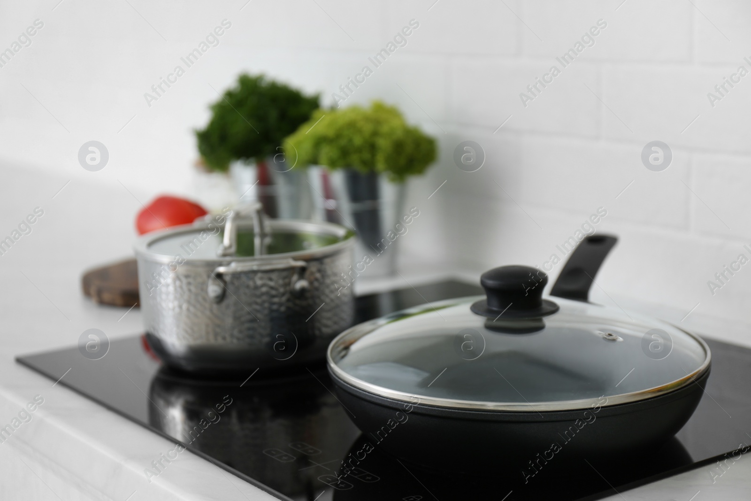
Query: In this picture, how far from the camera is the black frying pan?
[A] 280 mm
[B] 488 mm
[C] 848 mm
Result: C
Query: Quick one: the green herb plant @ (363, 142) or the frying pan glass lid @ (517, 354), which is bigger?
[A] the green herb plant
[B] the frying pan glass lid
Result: B
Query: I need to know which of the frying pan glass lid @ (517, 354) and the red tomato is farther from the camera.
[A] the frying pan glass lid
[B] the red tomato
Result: B
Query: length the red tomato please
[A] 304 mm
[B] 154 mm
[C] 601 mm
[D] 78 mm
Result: D
